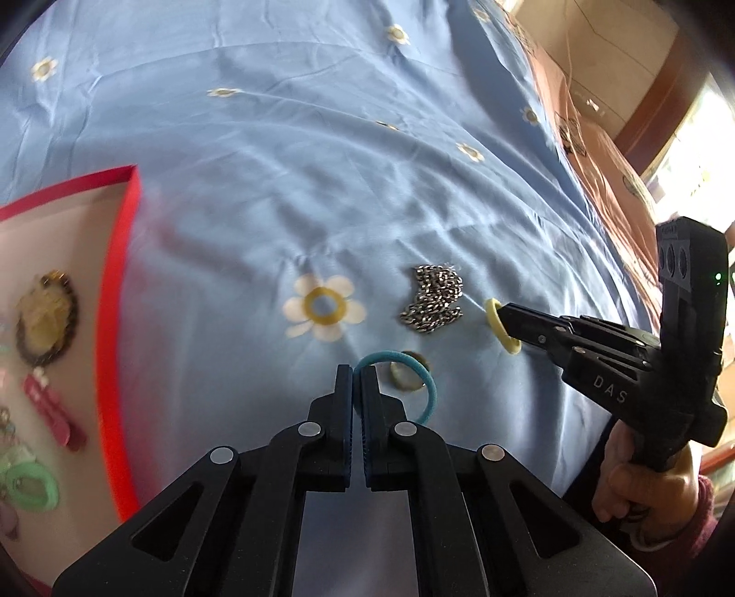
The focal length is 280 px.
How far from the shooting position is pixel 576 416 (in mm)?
159

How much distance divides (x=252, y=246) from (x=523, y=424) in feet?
0.661

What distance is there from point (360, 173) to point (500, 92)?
18.72 inches

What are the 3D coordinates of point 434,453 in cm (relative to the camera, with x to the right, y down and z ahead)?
(2.1, 4.0, 6.6)

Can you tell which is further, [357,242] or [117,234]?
[357,242]

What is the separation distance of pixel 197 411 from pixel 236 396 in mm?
20

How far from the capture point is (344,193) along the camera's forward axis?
8.20 inches

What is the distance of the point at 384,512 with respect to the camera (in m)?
0.099

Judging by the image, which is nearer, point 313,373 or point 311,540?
point 311,540

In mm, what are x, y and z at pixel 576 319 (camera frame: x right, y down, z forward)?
(159, 13, 157)

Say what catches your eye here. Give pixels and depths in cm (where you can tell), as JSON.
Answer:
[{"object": "red-walled box", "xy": [114, 285], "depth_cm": 11.5}, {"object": "bangle", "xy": [498, 322]}, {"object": "pink clip", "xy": [52, 411]}, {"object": "brooch", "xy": [45, 317]}, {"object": "teal hair tie", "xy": [426, 380]}, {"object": "green ring", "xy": [29, 485]}]

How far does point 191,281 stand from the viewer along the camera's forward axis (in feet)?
0.468

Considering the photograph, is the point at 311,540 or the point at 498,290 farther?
the point at 498,290

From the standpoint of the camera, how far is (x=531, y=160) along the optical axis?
429 mm

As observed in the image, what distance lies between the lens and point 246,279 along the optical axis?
0.153m

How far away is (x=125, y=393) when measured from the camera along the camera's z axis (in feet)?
0.330

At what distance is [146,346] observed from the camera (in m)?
0.116

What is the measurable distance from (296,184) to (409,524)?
8.93 inches
